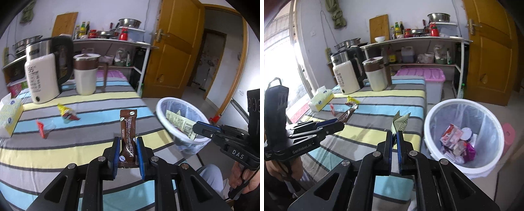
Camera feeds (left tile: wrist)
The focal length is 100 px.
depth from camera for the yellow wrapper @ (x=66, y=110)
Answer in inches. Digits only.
8.1

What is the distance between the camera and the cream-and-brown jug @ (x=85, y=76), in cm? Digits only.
27.8

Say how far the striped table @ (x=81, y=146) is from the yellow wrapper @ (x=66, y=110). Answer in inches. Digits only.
3.7

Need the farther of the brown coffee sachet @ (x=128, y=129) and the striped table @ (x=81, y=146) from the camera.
striped table

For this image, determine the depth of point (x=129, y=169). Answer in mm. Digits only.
165

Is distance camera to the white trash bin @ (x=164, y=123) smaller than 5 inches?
no

